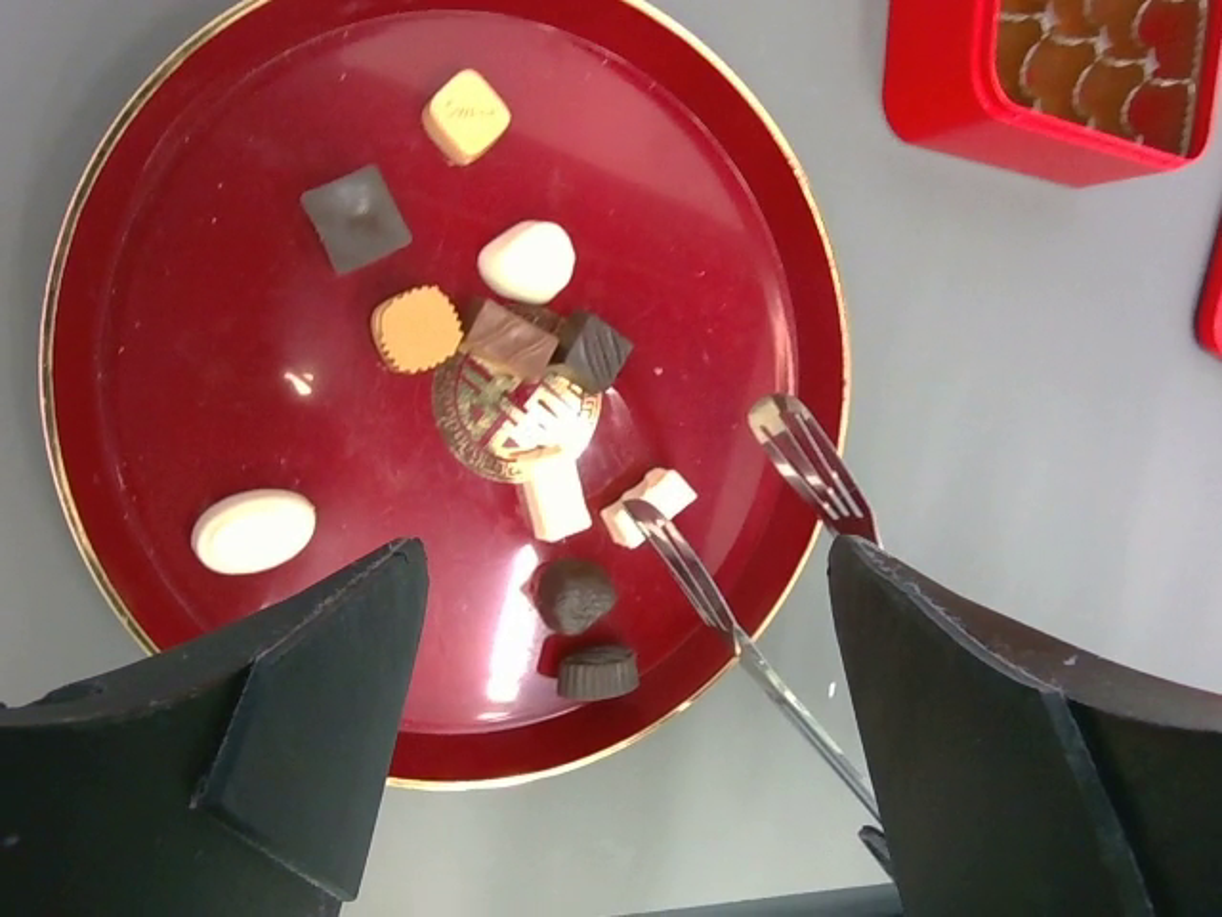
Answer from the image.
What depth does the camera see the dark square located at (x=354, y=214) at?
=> It's roughly 24.2 cm from the lens.
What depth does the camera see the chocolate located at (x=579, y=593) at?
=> It's roughly 30.2 cm from the lens.
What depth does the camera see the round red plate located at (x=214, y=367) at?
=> It's roughly 24.6 cm from the lens.
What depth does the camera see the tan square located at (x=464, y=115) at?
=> It's roughly 26.1 cm from the lens.
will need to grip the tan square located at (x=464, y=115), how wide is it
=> roughly 2.8 cm
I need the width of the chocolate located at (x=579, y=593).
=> Probably around 3.1 cm.
